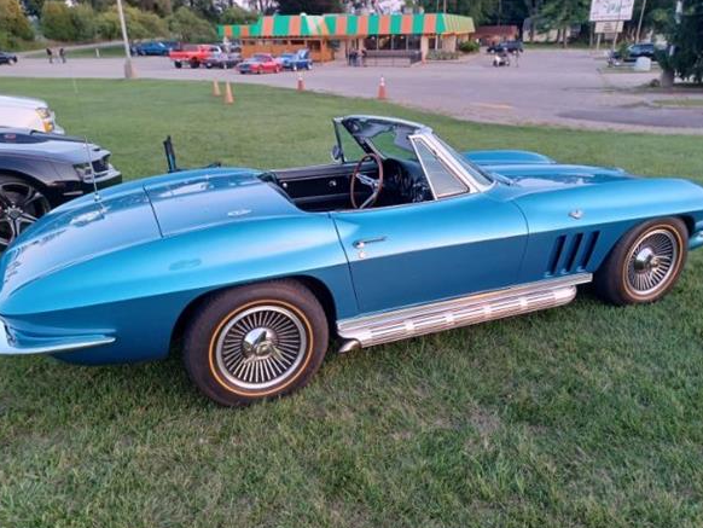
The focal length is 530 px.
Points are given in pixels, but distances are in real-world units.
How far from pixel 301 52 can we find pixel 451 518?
42.2 metres

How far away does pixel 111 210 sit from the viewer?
2971mm

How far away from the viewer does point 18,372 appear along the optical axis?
289cm

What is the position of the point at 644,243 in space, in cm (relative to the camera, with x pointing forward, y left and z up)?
(343, -192, 13)

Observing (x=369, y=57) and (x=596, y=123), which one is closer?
(x=596, y=123)

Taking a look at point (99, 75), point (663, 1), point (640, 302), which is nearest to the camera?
point (640, 302)

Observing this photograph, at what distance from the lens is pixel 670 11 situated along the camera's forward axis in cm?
2219

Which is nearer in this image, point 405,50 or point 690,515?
point 690,515

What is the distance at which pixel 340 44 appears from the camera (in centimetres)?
5392

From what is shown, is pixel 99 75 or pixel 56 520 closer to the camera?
pixel 56 520

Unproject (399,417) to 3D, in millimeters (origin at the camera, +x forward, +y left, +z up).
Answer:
(2560, -232, -746)

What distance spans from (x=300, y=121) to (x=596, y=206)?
994 cm

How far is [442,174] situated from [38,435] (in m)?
2.42

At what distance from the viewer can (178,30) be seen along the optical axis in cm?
6955

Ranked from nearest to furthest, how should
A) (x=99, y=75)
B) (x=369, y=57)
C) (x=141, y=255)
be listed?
(x=141, y=255) → (x=99, y=75) → (x=369, y=57)

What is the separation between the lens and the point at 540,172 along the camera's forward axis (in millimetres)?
3707

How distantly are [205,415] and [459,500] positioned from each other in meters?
1.27

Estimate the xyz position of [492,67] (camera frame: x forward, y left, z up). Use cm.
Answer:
(4027, -1072, 1498)

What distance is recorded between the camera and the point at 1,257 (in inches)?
114

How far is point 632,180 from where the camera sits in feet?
11.5

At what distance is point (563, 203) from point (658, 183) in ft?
2.96

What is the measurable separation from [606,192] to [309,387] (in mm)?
2185

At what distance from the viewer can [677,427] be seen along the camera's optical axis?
2.41 m
